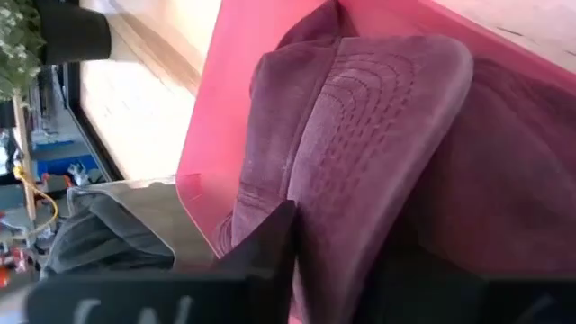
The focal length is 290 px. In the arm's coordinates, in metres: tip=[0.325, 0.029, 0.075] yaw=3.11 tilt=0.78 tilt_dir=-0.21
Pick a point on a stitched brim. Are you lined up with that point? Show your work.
Stitched brim: pixel (314, 207)
Spot straight below the gripper: (411, 173)
Error right in the image ≈ 0.010 m (measured parallel to the ground, though from here the point appears left of the landing spot)
Error up in the image ≈ 0.009 m (measured parallel to the ground, though from here the point appears below the landing spot)
Image right, in the arm's axes = (cos(yaw), sin(yaw)) = (cos(3.11), sin(3.11)) = (-1.000, 0.032)
Image up, in the arm's axes = (-sin(yaw), cos(yaw)) = (-0.032, -1.000)
Move = error right * image right + error up * image up = 0.010 * (-1.000, 0.032) + 0.009 * (-0.032, -1.000) = (-0.010, -0.009) m
New position = tip + move = (0.325, 0.029) + (-0.010, -0.009) = (0.315, 0.020) m
Length of the move = sqrt((-0.010)^2 + (-0.009)^2) = 0.013 m
Lined up (within 0.02 m)? 0.013 < 0.02, so yes
